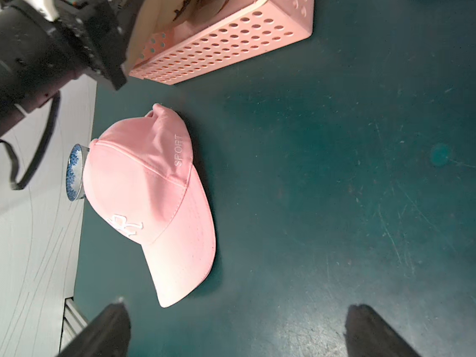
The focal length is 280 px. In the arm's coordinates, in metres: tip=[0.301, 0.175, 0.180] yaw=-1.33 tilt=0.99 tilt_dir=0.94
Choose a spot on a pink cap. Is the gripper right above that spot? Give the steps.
Pink cap: pixel (143, 185)
Going straight down, the gripper lands at: (392, 274)
Error right in the image ~ -0.247 m
Error up in the image ~ 0.079 m
Image right, in the arm's axes = (cos(yaw), sin(yaw)) = (cos(-1.33), sin(-1.33)) = (0.238, -0.971)
Image up, in the arm's axes = (-sin(yaw), cos(yaw)) = (0.971, 0.238)
Move = error right * image right + error up * image up = -0.247 * (0.238, -0.971) + 0.079 * (0.971, 0.238) = (0.018, 0.259) m
New position = tip + move = (0.301, 0.175) + (0.018, 0.259) = (0.319, 0.434) m
Length of the move = sqrt(0.018**2 + 0.259**2) = 0.260 m
Lined up (within 0.02 m)? 0.260 >= 0.02, so no
